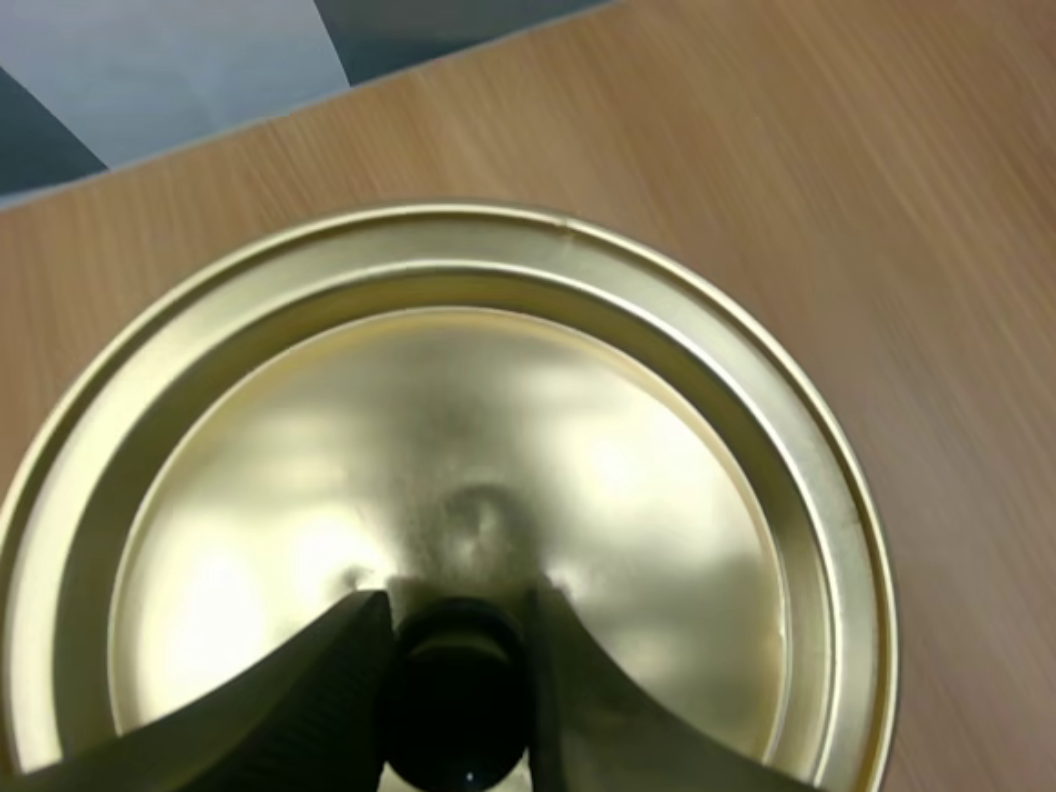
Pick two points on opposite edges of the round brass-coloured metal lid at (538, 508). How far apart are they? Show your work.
True span ≈ 16.9 cm
Edge pixels: (17, 479), (879, 527)
Apparent span = √((879 − 17)² + (527 − 479)²) = 863 px
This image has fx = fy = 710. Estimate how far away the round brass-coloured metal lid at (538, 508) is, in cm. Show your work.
Distance from the camera = focal length × true span ÷ apparent span = 710 × 16.9 ÷ 863 = 13.9 cm
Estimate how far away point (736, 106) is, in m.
0.340
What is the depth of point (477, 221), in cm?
14.6
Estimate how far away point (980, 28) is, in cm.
34.6
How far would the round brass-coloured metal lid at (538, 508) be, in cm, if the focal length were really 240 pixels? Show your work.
Distance from the camera = focal length × true span ÷ apparent span = 240 × 16.9 ÷ 863 = 4.7 cm
